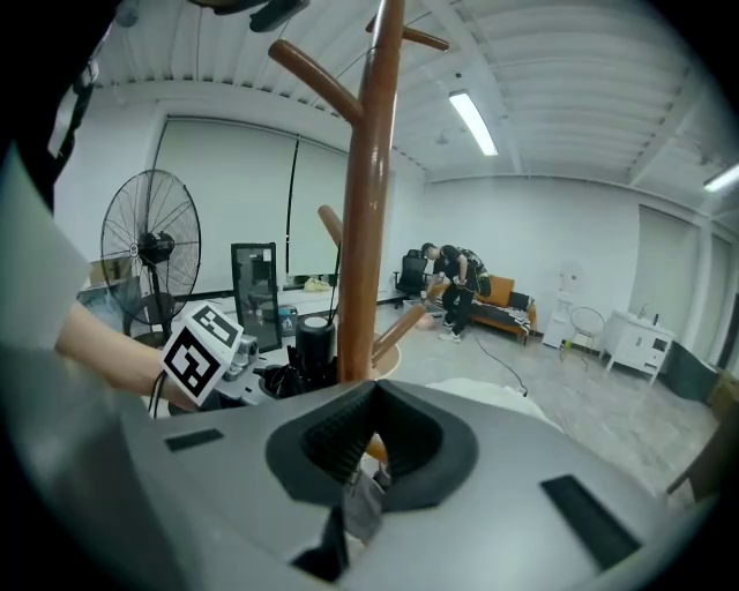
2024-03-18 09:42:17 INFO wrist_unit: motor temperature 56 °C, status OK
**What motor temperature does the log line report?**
The log line reports a motor temperature of 56 °C.

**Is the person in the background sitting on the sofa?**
No, the person is standing and bending forward.

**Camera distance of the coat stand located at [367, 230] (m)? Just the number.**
0.12

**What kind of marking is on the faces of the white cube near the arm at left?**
The cube's faces carry blocky black-and-white square marker patterns.

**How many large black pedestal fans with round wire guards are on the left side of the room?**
Just one.

